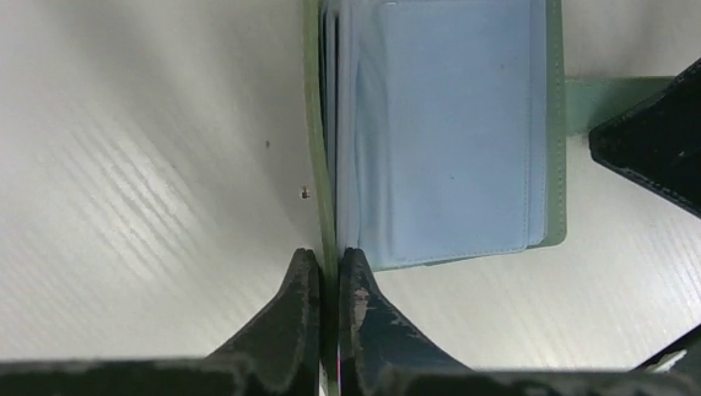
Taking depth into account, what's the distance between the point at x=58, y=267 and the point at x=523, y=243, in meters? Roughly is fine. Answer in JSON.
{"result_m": 0.17}
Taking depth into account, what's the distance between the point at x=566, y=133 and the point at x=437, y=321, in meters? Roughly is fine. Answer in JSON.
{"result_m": 0.09}
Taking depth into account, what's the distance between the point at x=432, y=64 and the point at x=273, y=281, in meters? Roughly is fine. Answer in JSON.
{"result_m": 0.10}
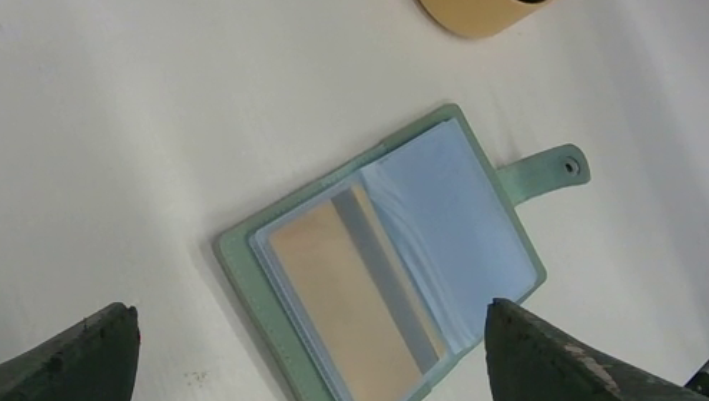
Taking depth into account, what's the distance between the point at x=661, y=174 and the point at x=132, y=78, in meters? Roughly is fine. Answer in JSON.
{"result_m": 0.35}
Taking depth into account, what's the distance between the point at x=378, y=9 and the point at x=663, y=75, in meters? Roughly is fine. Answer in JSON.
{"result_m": 0.26}
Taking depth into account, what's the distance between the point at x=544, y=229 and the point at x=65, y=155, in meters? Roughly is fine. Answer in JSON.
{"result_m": 0.25}
